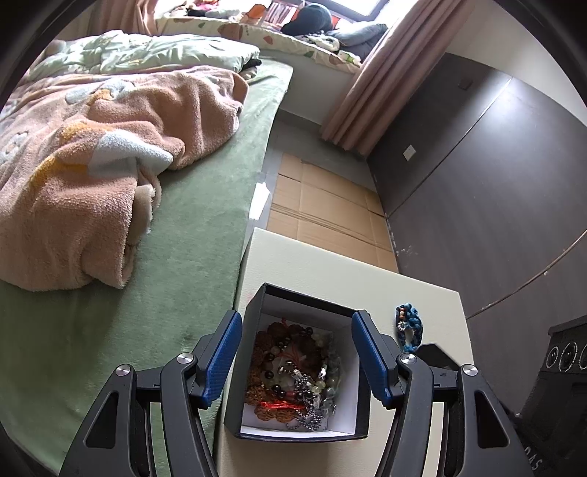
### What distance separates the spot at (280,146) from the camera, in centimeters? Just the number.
127.0

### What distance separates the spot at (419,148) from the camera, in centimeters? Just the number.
108.1

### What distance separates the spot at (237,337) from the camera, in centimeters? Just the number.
10.6

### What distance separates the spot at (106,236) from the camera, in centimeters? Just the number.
13.5

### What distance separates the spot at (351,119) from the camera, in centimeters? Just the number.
128.2

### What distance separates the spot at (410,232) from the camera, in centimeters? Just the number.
104.6

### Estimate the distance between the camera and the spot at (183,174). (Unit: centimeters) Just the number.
26.9

